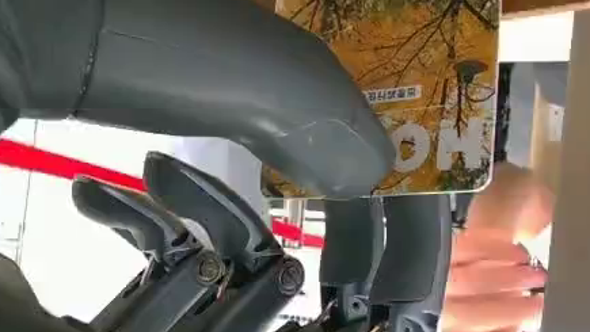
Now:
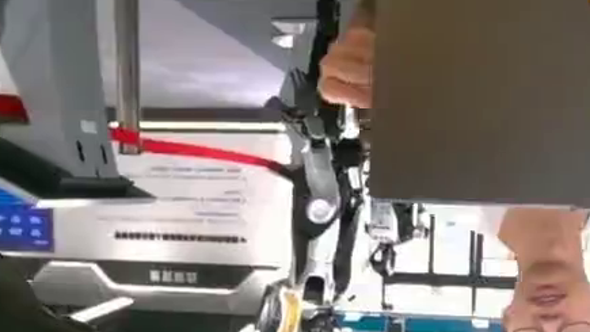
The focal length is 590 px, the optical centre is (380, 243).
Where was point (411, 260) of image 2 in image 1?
out of view
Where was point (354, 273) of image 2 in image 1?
out of view
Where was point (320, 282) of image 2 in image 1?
out of view
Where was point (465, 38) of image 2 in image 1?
out of view
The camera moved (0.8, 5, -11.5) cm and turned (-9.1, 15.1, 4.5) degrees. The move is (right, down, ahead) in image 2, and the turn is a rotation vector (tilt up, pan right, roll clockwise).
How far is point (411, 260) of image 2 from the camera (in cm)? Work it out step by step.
In image 1: out of view, so can't triangulate
Depth ≈ 654.2 cm
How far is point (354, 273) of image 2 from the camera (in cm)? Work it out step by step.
In image 1: out of view, so can't triangulate
Depth ≈ 223.7 cm
